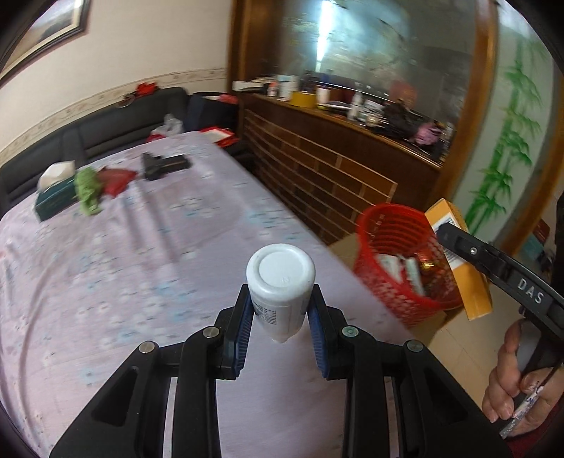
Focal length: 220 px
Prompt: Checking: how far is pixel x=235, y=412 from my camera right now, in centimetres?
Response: 14.3

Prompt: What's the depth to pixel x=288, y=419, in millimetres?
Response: 143

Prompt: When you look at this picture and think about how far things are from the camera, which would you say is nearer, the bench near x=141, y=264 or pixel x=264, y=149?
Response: bench near x=141, y=264

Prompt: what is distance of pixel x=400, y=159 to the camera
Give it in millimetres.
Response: 507

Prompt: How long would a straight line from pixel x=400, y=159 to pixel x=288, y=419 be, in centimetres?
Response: 61.4

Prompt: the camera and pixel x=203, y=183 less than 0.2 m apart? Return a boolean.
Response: False

